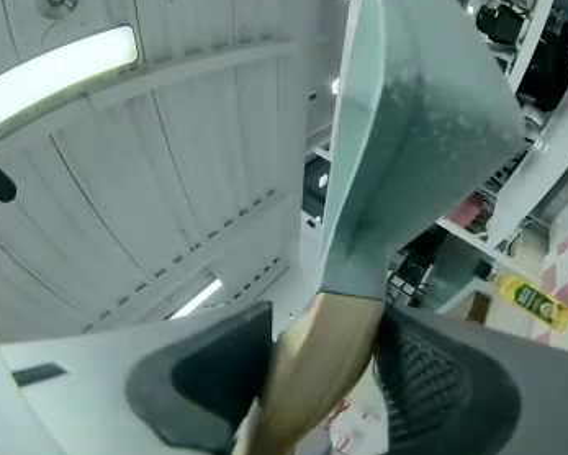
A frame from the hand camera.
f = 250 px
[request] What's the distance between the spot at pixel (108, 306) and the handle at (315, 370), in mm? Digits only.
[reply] 3039
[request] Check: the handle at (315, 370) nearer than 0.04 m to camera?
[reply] No
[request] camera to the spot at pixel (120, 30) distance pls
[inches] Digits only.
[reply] 34.5
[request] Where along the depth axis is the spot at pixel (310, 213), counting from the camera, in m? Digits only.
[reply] 5.698
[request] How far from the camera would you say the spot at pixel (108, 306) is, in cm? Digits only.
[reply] 237.0
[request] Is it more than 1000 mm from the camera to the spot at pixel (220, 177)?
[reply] Yes
